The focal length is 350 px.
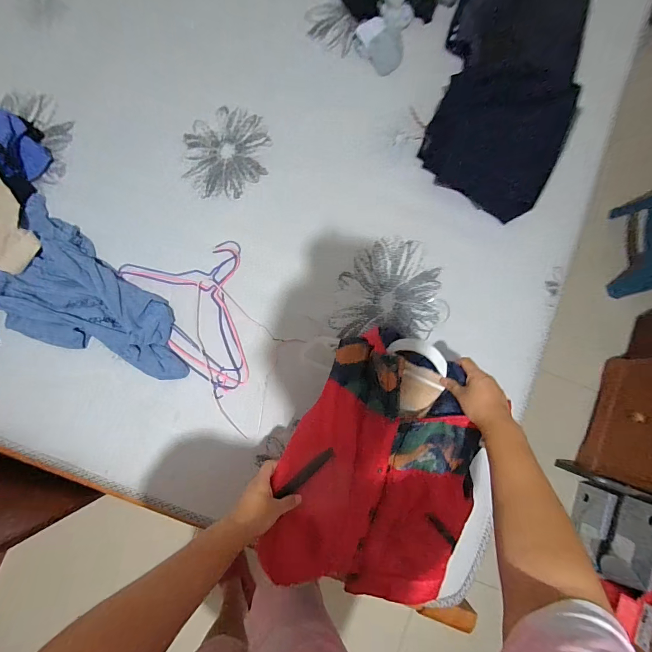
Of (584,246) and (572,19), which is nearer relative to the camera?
(572,19)

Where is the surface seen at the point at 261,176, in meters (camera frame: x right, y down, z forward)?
(-0.151, -0.345, 0.836)

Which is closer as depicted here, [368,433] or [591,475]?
[368,433]

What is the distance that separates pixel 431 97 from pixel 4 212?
39.00 inches

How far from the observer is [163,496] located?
71.3cm

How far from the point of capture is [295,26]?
894 millimetres

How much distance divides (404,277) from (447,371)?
0.29 metres

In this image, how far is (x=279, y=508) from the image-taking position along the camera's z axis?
492mm

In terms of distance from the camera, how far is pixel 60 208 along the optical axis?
782mm

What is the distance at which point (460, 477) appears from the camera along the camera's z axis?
59.8cm

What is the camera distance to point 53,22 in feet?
2.60

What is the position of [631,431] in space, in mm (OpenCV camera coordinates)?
(952, 334, 1085)

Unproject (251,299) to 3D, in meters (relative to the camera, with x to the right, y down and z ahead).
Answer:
(-0.166, -0.056, 0.783)

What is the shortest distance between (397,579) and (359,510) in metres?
0.20

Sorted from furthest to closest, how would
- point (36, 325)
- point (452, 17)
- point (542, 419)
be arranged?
point (542, 419) > point (452, 17) > point (36, 325)

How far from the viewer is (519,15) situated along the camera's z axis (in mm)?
844

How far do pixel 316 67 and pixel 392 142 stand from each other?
0.27 m

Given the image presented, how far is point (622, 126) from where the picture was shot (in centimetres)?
157.6

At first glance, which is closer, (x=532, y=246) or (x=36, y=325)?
(x=36, y=325)

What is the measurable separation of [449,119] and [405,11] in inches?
12.00

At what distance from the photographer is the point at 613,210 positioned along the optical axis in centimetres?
142.8

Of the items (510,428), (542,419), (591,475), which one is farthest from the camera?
(542,419)

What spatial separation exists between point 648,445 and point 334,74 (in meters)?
1.35
